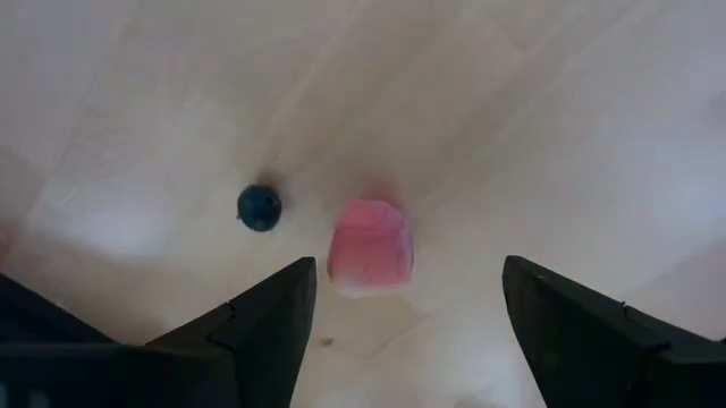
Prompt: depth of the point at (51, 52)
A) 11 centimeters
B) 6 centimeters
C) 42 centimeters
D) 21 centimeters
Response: A)

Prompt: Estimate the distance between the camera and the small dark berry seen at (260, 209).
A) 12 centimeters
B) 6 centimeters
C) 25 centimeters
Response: A)

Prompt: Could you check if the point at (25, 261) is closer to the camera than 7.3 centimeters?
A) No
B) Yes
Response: A)

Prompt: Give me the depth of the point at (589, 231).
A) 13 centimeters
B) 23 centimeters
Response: A)

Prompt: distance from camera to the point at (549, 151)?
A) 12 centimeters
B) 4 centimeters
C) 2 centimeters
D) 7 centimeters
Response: A)

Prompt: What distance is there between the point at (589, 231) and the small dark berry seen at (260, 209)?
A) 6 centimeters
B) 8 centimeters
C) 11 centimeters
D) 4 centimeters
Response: C)

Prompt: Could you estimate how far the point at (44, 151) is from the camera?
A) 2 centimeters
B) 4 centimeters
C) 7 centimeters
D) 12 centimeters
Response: D)

